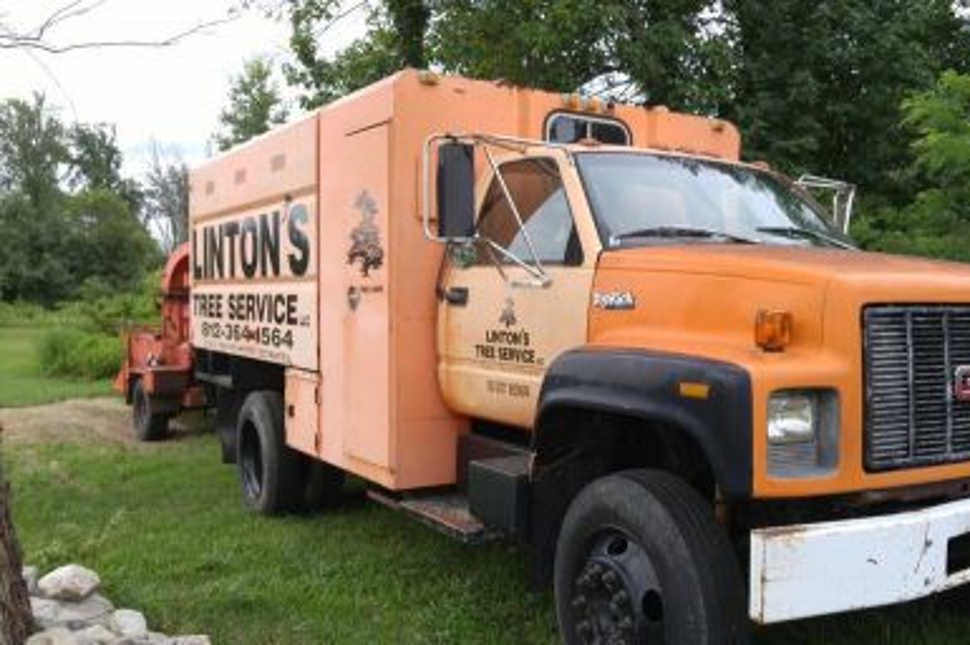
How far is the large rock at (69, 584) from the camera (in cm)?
505.5
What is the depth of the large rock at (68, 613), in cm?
485.2
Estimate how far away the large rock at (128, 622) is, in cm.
486.1
